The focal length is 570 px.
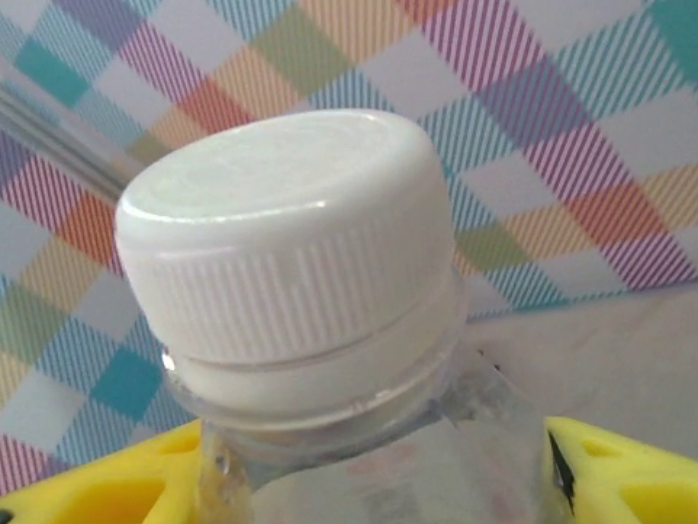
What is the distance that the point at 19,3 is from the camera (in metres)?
0.69

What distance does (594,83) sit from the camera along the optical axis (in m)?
0.50

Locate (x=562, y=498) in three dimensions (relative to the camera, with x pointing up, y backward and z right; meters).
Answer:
(-0.032, -0.077, 0.029)

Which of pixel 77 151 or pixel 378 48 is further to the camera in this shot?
pixel 77 151

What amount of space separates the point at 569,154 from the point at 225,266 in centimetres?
58.4

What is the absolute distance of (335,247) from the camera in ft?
0.20

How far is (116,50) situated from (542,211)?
1.800ft

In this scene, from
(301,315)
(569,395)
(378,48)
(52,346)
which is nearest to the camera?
(301,315)

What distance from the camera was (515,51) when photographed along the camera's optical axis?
0.51m

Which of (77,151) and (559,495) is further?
(77,151)

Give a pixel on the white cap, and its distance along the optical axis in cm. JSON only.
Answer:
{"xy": [290, 247], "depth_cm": 5.9}

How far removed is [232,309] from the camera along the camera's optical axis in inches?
2.44

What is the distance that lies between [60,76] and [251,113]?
0.940ft

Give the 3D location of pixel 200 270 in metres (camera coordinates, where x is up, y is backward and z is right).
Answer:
(-0.001, -0.061, -0.016)

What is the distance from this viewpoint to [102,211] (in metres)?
0.92

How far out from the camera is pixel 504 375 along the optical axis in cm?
77.2

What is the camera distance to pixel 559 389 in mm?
696
